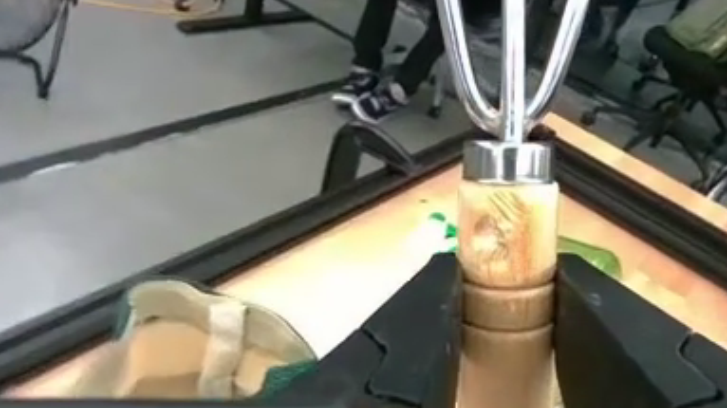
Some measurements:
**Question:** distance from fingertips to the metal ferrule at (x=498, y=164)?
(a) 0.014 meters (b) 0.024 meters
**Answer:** (b) 0.024 meters

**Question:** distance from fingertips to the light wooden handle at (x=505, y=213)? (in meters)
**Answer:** 0.018 meters

